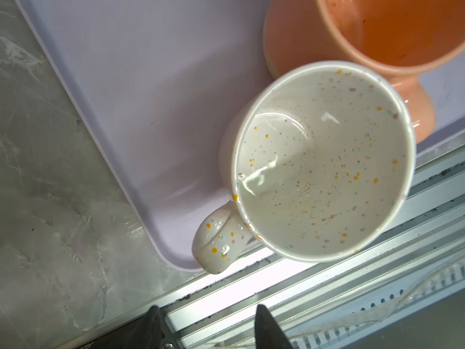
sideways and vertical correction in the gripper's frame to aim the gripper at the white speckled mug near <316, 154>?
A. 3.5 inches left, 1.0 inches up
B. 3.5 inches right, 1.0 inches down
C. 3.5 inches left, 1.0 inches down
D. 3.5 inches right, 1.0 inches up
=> D
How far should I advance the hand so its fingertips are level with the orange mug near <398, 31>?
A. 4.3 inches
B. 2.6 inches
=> A
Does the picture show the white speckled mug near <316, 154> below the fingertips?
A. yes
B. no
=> B
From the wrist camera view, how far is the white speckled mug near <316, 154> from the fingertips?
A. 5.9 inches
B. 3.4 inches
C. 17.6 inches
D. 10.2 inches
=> A
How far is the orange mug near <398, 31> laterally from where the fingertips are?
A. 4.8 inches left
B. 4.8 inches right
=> B
